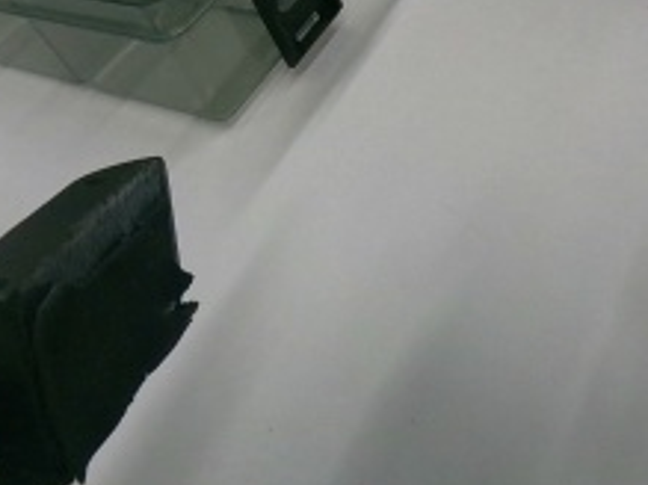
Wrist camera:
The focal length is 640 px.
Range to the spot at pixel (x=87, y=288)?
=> Its depth is about 3.1 in.
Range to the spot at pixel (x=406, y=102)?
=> Its depth is about 6.8 in.
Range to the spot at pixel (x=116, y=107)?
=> Its depth is about 8.2 in.
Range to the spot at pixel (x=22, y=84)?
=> Its depth is about 9.2 in.
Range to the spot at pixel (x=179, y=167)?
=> Its depth is about 7.3 in.
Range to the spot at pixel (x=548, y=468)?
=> Its depth is about 4.3 in.
